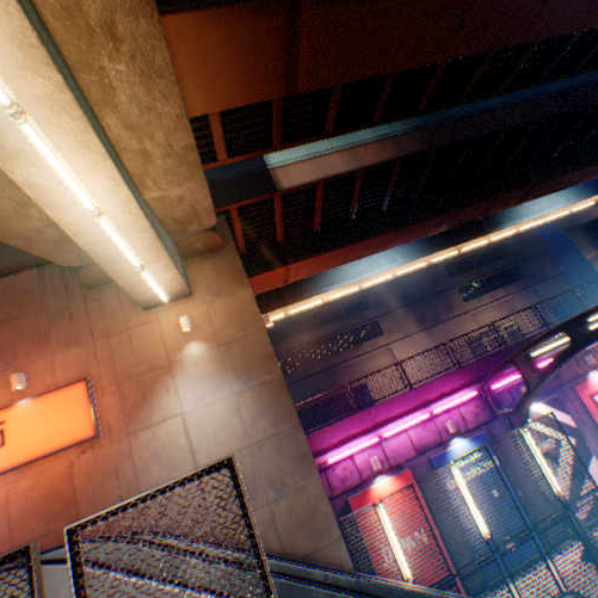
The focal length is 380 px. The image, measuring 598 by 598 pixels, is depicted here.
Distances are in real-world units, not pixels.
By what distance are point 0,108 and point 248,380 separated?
338 inches

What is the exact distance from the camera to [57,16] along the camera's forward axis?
4.88m

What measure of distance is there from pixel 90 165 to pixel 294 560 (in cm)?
1005

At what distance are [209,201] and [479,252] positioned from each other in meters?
39.5

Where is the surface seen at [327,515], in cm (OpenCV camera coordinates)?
(81, 573, 1057)

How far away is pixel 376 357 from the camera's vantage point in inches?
1485

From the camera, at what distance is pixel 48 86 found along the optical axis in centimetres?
505

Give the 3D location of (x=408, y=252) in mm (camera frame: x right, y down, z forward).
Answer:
(6973, -2969, 23471)

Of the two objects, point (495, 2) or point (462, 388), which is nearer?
point (495, 2)

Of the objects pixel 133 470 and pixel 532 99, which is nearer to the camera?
pixel 133 470

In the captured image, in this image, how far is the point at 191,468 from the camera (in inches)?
428

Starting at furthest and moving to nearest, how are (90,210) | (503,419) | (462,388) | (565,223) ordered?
(565,223), (462,388), (503,419), (90,210)

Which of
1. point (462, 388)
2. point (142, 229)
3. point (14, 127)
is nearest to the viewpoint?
point (14, 127)

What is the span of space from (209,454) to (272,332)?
28048 mm

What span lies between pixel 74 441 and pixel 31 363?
107 inches

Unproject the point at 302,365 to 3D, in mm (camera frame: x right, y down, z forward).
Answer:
(507, 6437, 37990)

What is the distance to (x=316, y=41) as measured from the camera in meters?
7.31

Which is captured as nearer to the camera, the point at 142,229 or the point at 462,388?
the point at 142,229

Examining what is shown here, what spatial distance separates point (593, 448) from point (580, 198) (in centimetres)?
1837

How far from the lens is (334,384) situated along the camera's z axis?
36.7m

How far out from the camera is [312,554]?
33.7ft

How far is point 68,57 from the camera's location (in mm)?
5376

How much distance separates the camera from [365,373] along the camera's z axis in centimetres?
3715
